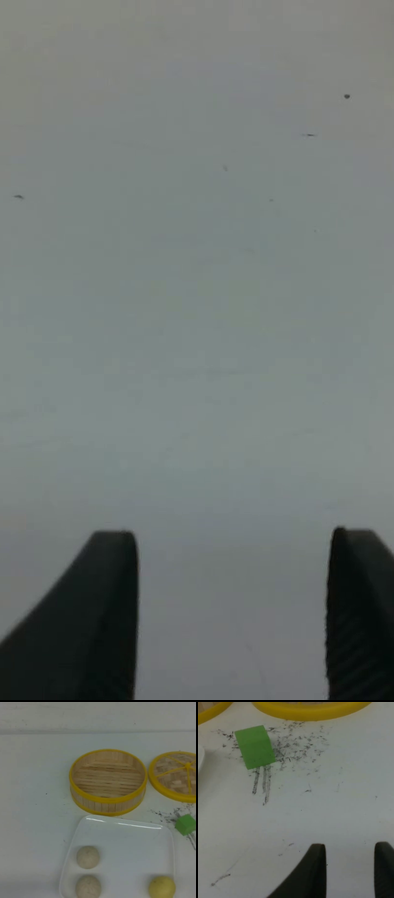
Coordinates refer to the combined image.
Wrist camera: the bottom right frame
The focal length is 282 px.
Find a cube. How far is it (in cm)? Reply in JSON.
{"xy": [255, 747], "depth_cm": 32.5}
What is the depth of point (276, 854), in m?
0.25
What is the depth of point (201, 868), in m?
0.24
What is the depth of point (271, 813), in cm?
28.6
